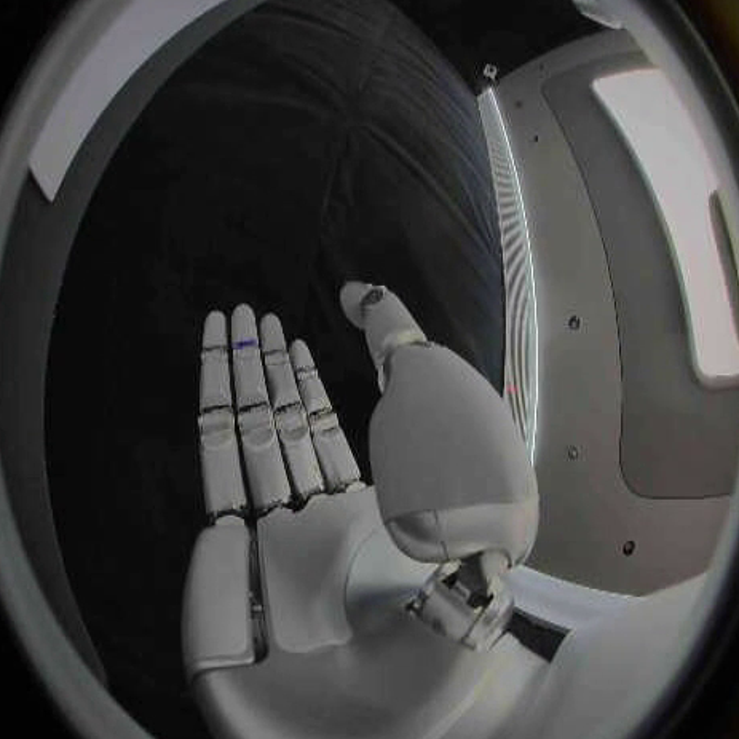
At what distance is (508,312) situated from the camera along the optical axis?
128.2 cm

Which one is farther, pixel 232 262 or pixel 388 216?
pixel 388 216

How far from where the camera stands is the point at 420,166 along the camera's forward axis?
2.830 ft

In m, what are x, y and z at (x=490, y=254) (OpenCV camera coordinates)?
(0.820, -0.616, 1.236)

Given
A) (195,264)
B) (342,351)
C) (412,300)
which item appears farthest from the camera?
(412,300)

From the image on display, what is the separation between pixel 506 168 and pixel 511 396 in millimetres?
1539

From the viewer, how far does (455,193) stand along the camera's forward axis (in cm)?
102.8

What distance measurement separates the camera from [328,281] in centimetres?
61.0

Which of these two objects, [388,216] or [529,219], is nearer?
[388,216]

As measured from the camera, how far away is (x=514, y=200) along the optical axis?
126.0 cm

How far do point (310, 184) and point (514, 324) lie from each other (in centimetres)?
135.3

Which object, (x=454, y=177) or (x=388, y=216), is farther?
(x=454, y=177)

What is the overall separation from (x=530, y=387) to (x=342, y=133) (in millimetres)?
1425

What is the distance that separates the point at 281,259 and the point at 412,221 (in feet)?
1.886

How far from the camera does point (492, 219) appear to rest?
130.5 centimetres

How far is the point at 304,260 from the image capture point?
22.41 inches

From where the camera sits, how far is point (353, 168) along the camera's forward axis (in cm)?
65.9

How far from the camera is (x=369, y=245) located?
2.281 ft

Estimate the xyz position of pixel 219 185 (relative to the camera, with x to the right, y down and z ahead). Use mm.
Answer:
(-413, -404, 420)

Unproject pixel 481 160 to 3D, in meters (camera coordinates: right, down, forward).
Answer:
(0.921, -1.364, 1.297)

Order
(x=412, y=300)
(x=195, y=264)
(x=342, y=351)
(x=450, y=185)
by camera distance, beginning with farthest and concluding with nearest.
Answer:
(x=450, y=185) → (x=412, y=300) → (x=342, y=351) → (x=195, y=264)

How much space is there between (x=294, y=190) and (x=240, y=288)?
299 millimetres

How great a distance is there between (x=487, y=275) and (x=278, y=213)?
121.5cm
